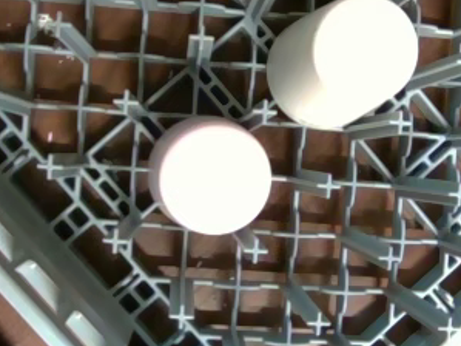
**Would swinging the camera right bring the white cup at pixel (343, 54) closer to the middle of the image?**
yes

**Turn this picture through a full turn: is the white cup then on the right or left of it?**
right

